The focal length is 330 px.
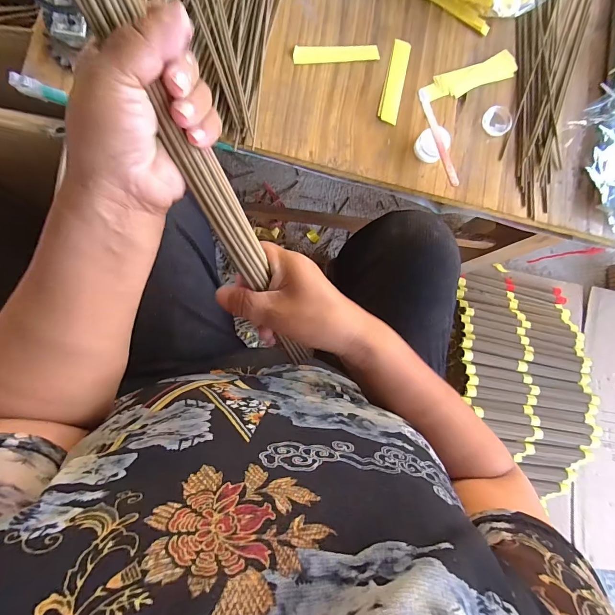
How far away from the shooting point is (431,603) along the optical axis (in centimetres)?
12.6

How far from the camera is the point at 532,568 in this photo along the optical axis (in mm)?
188

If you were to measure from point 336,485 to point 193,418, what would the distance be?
0.090m

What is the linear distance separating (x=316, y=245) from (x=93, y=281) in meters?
0.665

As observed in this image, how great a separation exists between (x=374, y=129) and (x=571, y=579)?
0.445 m

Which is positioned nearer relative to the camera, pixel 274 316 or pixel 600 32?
pixel 274 316

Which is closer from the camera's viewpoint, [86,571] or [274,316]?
[86,571]

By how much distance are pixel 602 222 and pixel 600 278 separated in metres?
0.674

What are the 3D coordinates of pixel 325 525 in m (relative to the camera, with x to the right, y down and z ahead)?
(0.009, 0.103, 0.158)

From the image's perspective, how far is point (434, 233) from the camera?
0.391 m

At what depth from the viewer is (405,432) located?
243mm

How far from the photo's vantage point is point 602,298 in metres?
0.910

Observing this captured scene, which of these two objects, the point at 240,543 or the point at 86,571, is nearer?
the point at 86,571

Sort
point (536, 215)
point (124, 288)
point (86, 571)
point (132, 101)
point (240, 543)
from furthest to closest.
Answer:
point (536, 215), point (124, 288), point (132, 101), point (240, 543), point (86, 571)

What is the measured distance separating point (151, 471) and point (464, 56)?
1.906 ft

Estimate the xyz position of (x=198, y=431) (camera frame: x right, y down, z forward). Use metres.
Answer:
(-0.062, 0.070, 0.189)

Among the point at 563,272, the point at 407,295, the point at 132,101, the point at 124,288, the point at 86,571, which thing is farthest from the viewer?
the point at 563,272

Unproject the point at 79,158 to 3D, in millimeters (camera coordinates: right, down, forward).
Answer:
(-122, -80, 178)

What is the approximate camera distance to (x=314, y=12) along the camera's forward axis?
0.417 meters

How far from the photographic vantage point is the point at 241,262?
243 mm

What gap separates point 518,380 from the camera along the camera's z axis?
71.5 centimetres

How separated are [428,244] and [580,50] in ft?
1.301

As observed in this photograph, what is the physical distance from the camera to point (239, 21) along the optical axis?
38.9 centimetres
